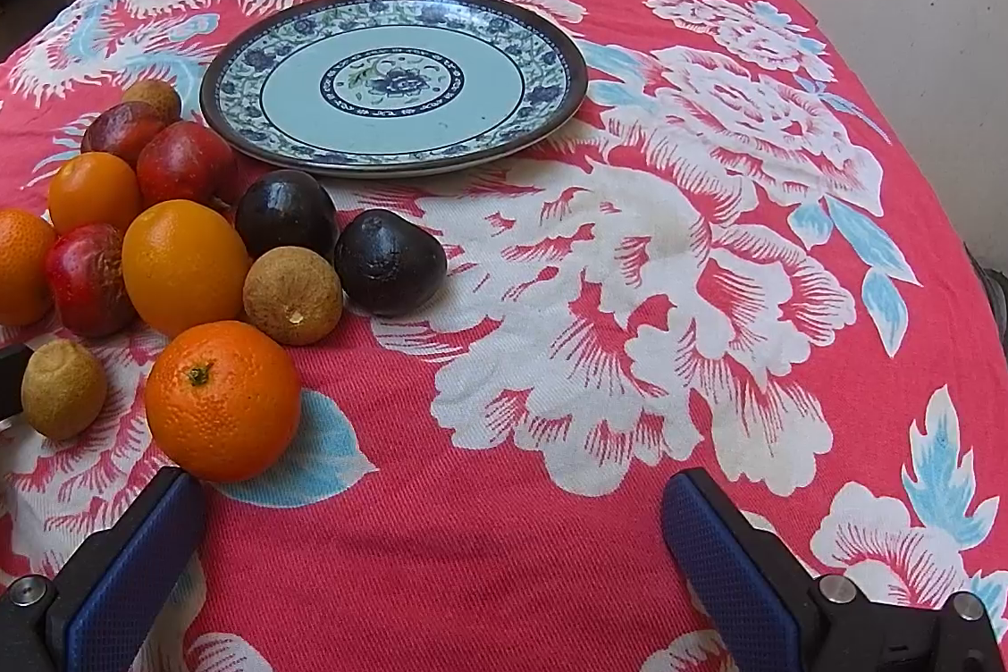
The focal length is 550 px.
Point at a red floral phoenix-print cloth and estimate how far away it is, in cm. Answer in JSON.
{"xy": [432, 644], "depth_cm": 9.4}
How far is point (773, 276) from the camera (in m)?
0.152
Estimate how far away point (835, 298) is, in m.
0.147
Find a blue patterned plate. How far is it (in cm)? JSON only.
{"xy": [412, 79], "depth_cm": 20.5}
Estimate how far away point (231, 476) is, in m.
0.102
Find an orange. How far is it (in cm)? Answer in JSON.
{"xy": [222, 390], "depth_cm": 10.1}
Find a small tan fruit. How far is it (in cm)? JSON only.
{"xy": [292, 298], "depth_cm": 12.2}
